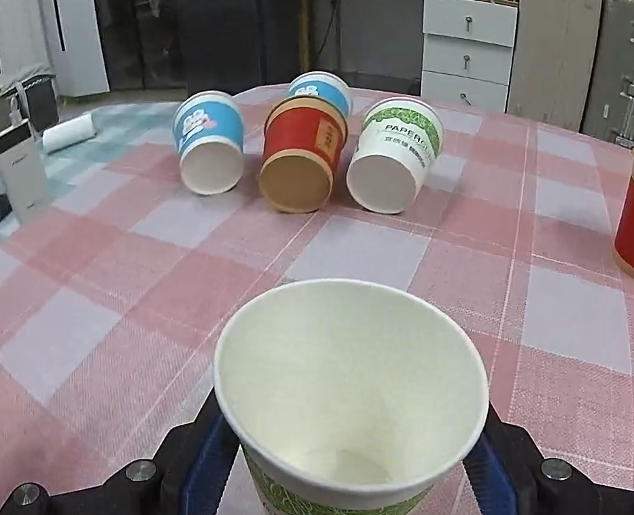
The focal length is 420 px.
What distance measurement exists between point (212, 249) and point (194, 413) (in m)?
0.136

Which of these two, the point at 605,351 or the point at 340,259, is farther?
the point at 340,259

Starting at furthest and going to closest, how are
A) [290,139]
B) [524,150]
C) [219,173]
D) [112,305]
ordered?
[524,150] → [219,173] → [290,139] → [112,305]

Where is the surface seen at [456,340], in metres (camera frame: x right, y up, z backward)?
(0.039, -0.023, -0.110)

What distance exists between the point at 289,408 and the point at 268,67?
6.519 feet

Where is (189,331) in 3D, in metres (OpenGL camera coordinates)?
(-0.075, -0.042, -0.235)

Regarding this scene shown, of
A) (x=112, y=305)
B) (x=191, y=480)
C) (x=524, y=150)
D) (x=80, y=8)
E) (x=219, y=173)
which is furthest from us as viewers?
(x=80, y=8)

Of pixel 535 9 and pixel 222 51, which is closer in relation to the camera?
pixel 535 9

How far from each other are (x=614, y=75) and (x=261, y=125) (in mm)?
1392

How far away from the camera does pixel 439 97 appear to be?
1.577m

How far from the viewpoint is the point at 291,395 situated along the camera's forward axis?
13.0cm

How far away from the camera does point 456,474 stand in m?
0.157

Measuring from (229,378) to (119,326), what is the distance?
17.4 centimetres

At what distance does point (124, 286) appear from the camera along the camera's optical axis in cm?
27.1

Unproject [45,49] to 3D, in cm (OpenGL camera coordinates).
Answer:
(-208.4, 161.1, -239.4)

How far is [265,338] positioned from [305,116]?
248mm

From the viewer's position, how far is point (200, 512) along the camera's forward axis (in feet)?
0.240

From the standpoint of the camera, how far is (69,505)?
64 mm

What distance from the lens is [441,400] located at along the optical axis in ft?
0.359

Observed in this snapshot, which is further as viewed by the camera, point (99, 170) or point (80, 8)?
point (80, 8)

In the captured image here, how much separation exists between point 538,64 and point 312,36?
1172 mm

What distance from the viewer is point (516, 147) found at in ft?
1.402

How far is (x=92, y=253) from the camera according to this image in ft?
1.007
